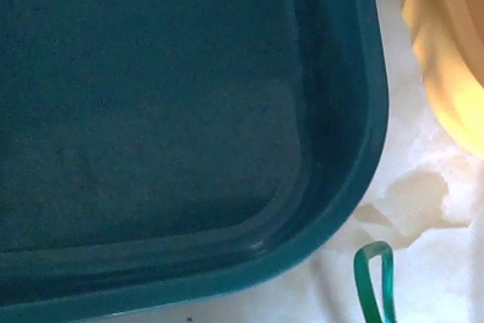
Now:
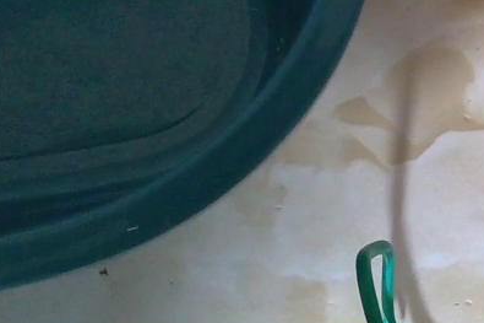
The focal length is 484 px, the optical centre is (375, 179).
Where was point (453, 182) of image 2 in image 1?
[434, 264]
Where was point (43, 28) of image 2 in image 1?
[166, 154]
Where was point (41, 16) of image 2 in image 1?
[166, 147]
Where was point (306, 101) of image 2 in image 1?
[347, 209]
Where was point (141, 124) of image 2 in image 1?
[223, 218]
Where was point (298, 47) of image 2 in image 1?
[344, 183]
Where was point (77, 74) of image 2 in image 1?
[185, 184]
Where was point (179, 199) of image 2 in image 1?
[283, 257]
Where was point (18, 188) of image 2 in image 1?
[140, 258]
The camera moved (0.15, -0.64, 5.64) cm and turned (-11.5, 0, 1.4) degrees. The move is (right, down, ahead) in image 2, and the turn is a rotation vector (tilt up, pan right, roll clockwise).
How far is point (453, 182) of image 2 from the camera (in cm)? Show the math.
Same point in image 1: (434, 264)
Lens distortion: small
Without the rotation = (434, 264) rotated by (11.5, 0, -1.4) degrees = (434, 165)
Shift in x = 434 − 453 = -19 px
Pixels from centre = 434 − 375 = 59 px
Depth = (focal length × move right − pixels from centre × move ahead) / shift = (484 × 0.15 − 59 × 5.64) / (-19) = (72.6 − 332.76) / (-19) = -260.16 / (-19) = 13.7 cm
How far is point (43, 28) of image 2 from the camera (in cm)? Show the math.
Same point in image 1: (166, 154)
Lens distortion: too large to triangulate
Estimated depth ≈ 11.0 cm
